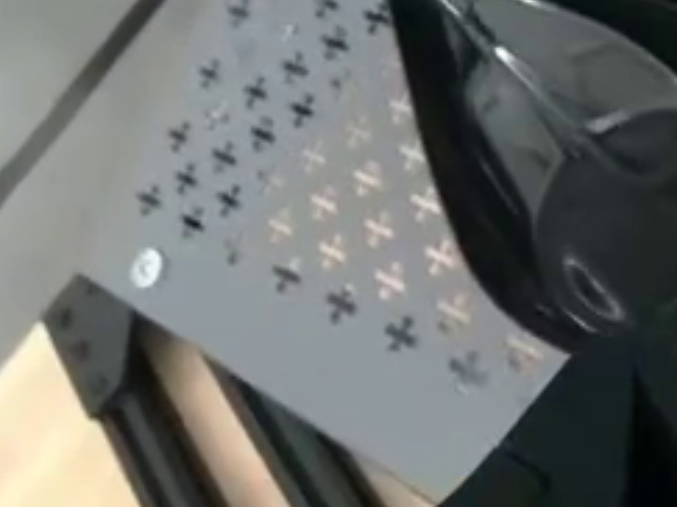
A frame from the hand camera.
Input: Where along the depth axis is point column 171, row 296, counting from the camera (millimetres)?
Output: around 213 millimetres
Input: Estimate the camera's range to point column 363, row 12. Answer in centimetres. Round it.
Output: around 20 centimetres
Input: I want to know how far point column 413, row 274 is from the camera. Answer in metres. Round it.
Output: around 0.17 metres
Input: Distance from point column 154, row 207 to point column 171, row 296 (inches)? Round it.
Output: around 1 inch
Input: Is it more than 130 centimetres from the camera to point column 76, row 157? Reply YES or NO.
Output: YES
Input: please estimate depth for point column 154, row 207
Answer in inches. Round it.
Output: around 9 inches
